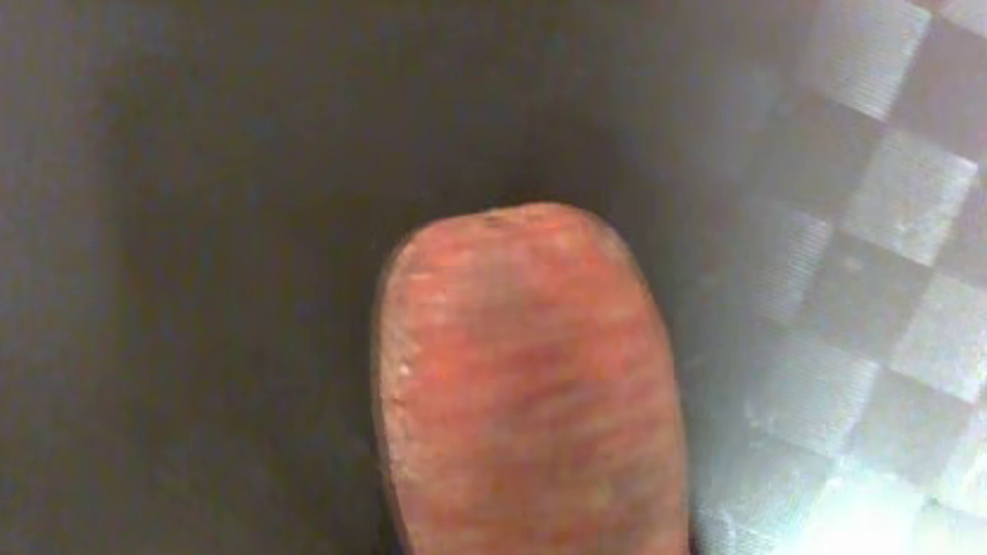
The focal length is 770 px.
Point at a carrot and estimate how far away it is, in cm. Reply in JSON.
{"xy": [525, 373], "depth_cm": 6.2}
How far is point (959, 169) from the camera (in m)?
0.087
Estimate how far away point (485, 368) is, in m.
0.062
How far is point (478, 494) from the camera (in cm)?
6.5
